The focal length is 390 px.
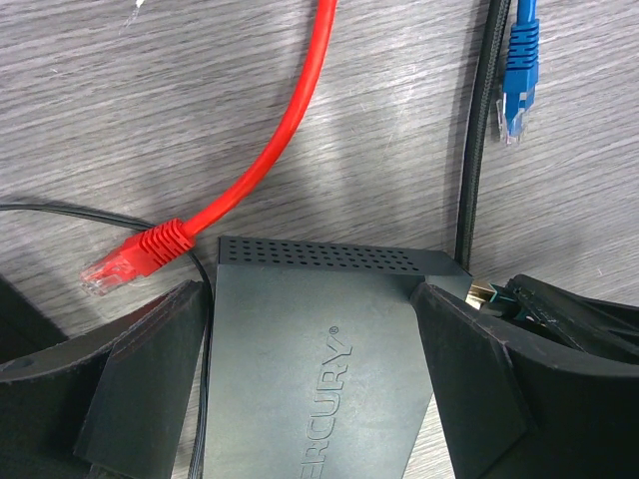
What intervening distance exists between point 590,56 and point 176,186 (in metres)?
0.168

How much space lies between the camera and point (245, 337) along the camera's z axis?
0.142 metres

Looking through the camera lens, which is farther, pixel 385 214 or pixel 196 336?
pixel 385 214

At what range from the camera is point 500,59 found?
0.144 meters

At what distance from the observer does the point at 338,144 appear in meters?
0.146

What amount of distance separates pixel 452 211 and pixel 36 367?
151 millimetres

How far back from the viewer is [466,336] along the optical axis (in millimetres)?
100

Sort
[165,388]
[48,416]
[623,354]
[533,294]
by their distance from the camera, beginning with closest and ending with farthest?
[48,416] → [165,388] → [623,354] → [533,294]

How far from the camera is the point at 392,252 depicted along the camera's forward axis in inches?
6.43

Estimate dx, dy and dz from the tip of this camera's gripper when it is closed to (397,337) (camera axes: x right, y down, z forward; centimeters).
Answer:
(3.4, 2.0, 0.7)

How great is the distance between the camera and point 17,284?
0.142 meters

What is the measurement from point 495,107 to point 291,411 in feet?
0.485

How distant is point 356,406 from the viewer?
168mm

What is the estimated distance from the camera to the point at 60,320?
0.497 ft

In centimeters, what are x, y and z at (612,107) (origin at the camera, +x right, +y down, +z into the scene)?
(12.4, -5.7, 16.4)

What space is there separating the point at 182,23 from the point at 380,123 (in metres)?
0.074

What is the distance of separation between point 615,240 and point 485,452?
0.162 metres

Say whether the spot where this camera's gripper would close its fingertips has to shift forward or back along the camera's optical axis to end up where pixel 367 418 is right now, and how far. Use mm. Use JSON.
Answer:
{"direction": "forward", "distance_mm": 24}

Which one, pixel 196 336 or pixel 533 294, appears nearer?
pixel 196 336

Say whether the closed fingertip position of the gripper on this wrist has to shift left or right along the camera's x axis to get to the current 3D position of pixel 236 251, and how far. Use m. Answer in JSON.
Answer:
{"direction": "left", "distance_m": 0.027}

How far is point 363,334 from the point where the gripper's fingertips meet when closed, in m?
0.027

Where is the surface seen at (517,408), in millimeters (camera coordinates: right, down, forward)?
(38, 32, 75)

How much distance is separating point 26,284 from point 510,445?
162 mm

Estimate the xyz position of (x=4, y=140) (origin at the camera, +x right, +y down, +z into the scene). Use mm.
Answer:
(-100, -32, 123)

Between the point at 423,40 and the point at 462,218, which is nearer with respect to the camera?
the point at 423,40

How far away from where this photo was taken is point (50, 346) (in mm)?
144

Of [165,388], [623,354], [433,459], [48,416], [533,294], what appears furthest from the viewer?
[433,459]
